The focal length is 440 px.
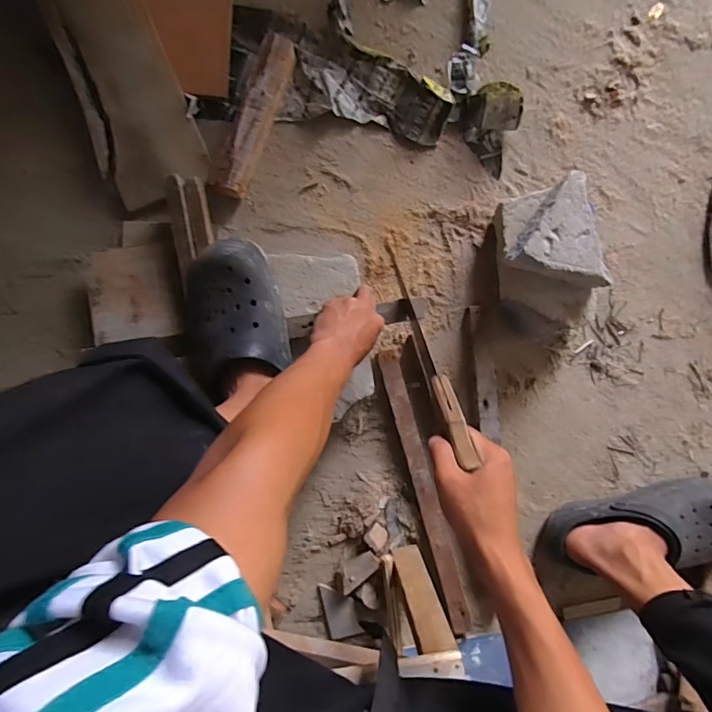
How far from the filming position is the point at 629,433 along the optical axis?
0.691 metres

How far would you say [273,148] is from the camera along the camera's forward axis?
696 millimetres

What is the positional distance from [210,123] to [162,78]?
0.280ft

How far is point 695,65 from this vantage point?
2.294ft

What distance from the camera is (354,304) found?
524mm

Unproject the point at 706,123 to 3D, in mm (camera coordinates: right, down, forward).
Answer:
(560, -372, 701)

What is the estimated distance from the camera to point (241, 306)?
1.721ft

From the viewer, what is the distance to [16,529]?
21.1 cm

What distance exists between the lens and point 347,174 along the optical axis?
0.694m

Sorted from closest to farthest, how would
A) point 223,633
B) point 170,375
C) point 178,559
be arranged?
point 223,633
point 178,559
point 170,375

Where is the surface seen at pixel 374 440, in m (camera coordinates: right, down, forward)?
(0.029, 0.132, 0.684)

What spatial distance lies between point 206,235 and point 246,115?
0.187 m

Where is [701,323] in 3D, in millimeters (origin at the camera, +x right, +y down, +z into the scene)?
(546, -52, 694)

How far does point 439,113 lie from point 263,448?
0.624 meters

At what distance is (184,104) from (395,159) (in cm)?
33.2

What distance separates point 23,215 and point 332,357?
1.947ft

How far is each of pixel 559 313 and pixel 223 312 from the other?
0.459m

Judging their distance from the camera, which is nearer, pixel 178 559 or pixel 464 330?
pixel 178 559

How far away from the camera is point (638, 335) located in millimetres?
693

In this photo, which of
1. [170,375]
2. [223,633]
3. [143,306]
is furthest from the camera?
[143,306]

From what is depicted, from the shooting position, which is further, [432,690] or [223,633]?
[432,690]

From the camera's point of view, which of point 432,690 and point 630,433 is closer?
point 432,690

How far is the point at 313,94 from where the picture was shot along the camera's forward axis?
2.241 ft
